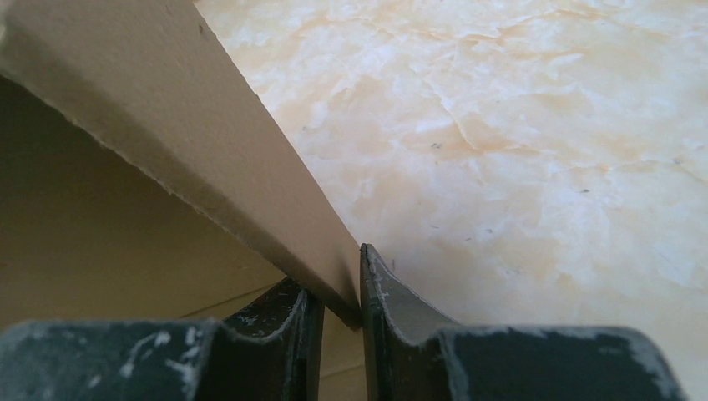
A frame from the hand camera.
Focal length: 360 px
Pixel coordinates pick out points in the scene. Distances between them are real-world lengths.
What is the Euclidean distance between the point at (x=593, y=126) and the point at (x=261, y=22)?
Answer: 0.310 meters
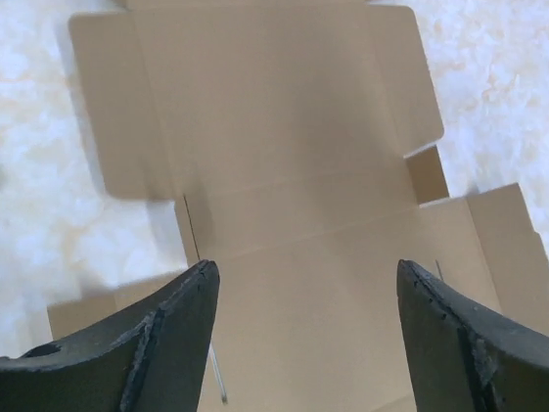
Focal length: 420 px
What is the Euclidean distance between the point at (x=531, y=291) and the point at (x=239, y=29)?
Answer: 0.452 meters
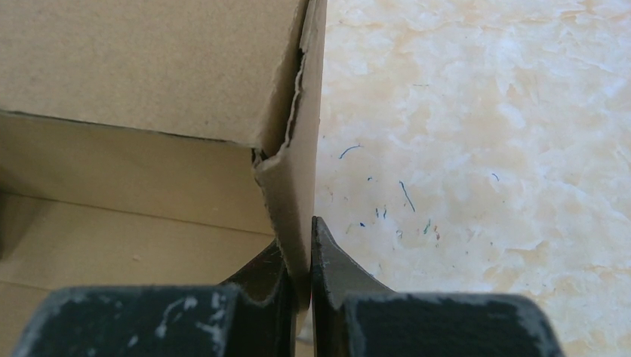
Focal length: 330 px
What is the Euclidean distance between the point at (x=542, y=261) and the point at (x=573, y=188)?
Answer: 0.061 meters
